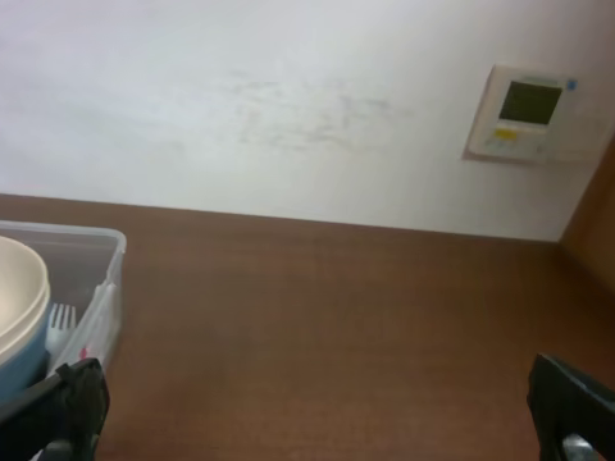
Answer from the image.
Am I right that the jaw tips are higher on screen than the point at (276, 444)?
Yes.
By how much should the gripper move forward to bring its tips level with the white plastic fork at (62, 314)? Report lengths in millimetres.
Approx. 238 mm.
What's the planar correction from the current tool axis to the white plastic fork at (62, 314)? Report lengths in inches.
Left by 8.9 in, then down by 6.2 in.
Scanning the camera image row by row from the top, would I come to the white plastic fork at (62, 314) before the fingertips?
Yes.
